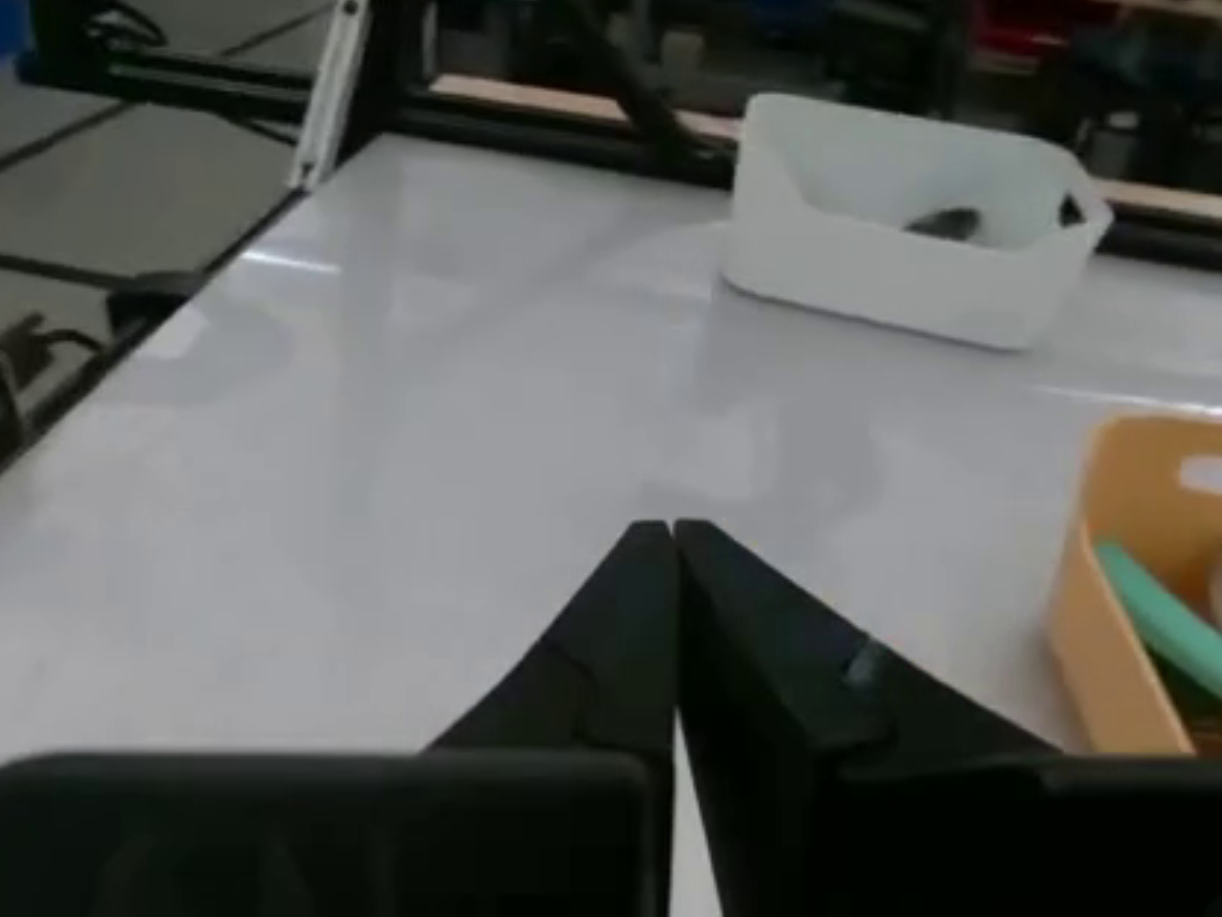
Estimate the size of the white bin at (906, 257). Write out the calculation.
Actual span ≈ 18.8 cm
Edges: (732, 183), (1088, 260)
Apparent span = sqrt((1088 - 732)^2 + (260 - 183)^2) = 364 px
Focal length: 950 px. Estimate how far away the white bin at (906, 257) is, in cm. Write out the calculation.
Depth = focal length * actual span / apparent span = 950 * 18.8 / 364 = 49.1 cm
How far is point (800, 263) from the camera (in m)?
0.521
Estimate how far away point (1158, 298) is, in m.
0.605
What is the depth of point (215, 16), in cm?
392.9
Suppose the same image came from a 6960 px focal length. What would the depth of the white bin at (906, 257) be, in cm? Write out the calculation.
Depth = focal length * actual span / apparent span = 6960 * 18.8 / 364 = 359.5 cm
